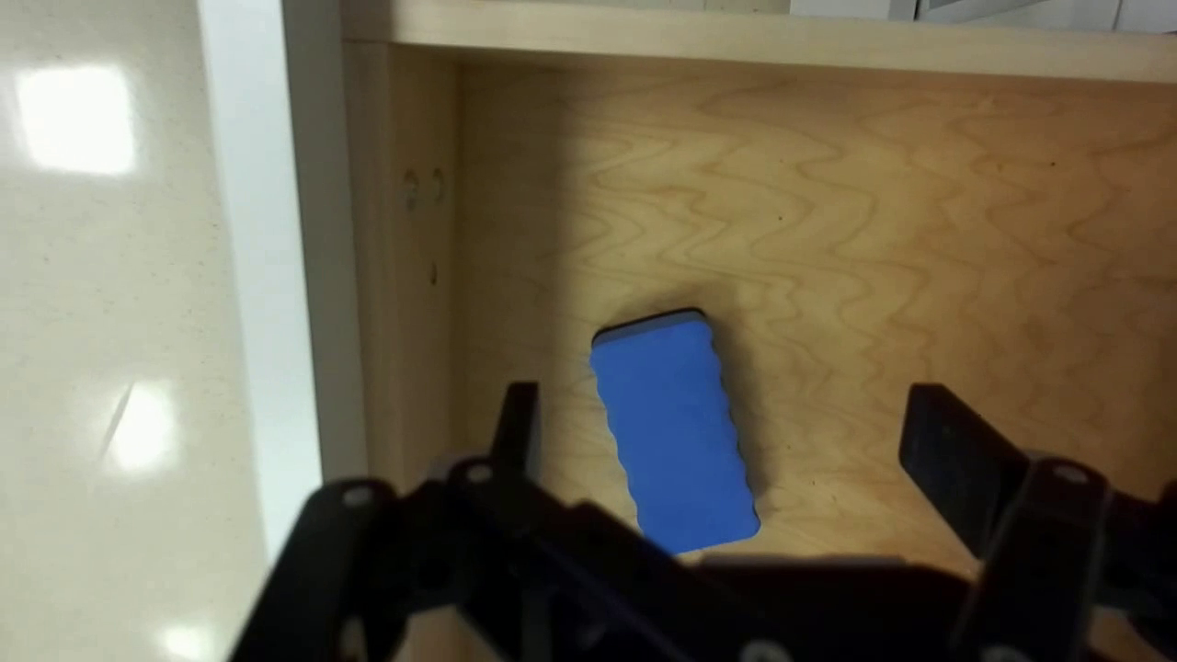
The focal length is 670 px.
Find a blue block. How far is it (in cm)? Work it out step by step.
Pixel: (656, 361)
Edges: (618, 447), (730, 419)
Size in pixels = sqrt((730 - 618)^2 + (447 - 419)^2) = 115 px
Real size ≈ 5.4 cm
Distance = focal length * real size / size in pixels = 670 * 5.4 / 115 = 31.5 cm
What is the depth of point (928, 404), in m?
0.148
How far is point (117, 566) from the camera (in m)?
0.372
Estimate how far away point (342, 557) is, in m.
0.093
